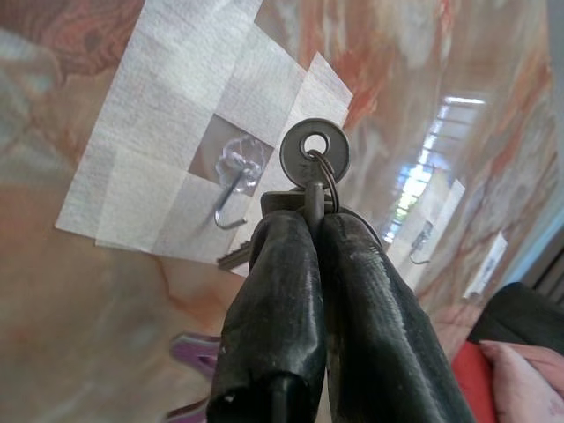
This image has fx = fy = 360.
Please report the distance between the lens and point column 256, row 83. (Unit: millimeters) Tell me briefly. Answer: Somewhere near 135 mm.
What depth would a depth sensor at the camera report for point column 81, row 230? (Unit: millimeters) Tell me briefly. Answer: Roughly 113 mm from the viewpoint.
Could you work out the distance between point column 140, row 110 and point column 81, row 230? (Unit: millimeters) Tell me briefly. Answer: They're about 43 mm apart.
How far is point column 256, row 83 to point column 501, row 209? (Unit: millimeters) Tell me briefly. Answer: approx 396 mm
